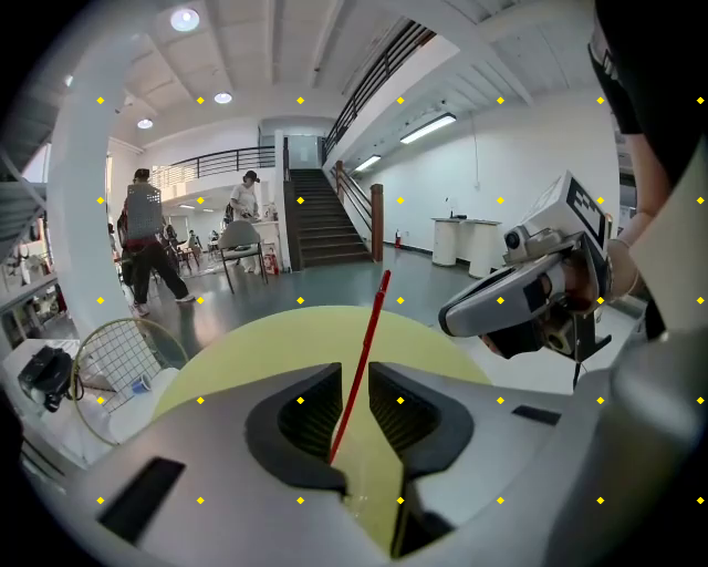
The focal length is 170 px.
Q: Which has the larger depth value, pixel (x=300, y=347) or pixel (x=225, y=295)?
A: Pixel (x=225, y=295).
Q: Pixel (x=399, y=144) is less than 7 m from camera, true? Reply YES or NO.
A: YES.
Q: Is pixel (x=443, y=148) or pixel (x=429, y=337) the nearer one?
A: Pixel (x=429, y=337).
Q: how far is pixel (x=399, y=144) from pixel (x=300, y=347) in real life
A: 4.50 m.
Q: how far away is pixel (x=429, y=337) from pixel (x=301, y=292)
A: 1.58 m.
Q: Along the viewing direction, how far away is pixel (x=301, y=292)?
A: 1.75 m.
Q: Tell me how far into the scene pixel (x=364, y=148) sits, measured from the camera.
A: 3.38 m.
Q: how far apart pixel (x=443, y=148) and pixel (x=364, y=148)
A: 1.87 m.
